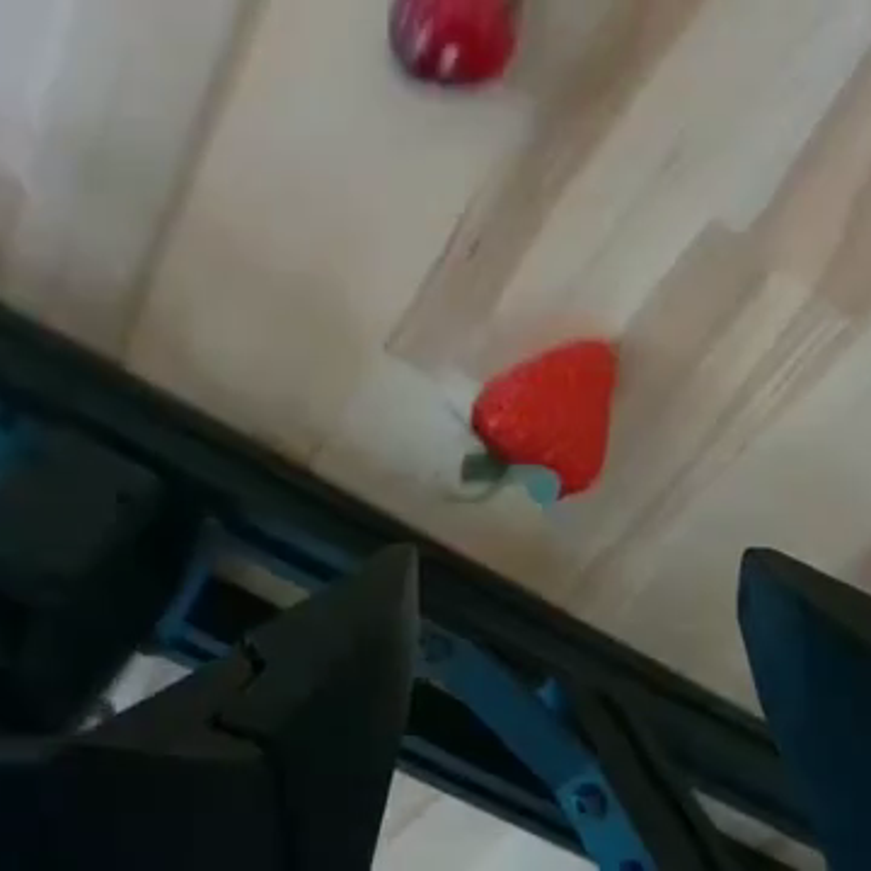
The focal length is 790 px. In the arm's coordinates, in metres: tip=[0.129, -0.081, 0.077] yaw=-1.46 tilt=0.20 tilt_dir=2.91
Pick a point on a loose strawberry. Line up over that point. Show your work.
Loose strawberry: pixel (548, 414)
Where the gripper would land: (579, 321)
Offset right in the image ~ -0.007 m
Offset up in the image ~ -0.016 m
Image right, in the arm's axes = (cos(yaw), sin(yaw)) = (cos(-1.46), sin(-1.46)) = (0.111, -0.994)
Image up, in the arm's axes = (-sin(yaw), cos(yaw)) = (0.994, 0.111)
Move = offset right * image right + offset up * image up = -0.007 * (0.111, -0.994) + (-0.016) * (0.994, 0.111) = (-0.017, 0.005) m
Target = tip + move = (0.129, -0.081) + (-0.017, 0.005) = (0.112, -0.076) m
Distance to move = sqrt((-0.017)**2 + 0.005**2) = 0.018 m
Lined up before moving (within 0.02 m)? 0.018 < 0.02, so yes
